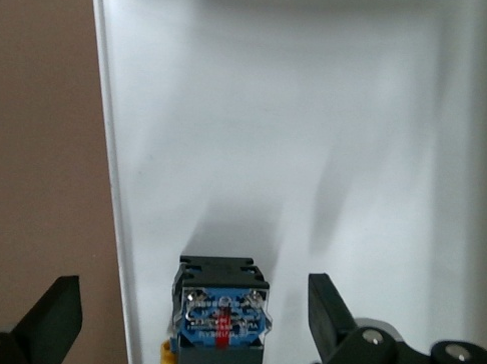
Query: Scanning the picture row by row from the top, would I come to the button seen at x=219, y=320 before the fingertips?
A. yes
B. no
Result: B. no
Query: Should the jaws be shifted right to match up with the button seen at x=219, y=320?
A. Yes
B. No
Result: A. Yes
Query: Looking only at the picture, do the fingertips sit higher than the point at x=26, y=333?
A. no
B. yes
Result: B. yes
